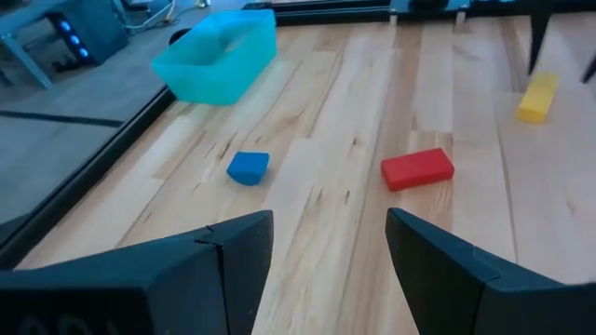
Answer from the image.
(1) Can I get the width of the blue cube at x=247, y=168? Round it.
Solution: 4 cm
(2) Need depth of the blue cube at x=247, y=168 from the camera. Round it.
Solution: 31 cm
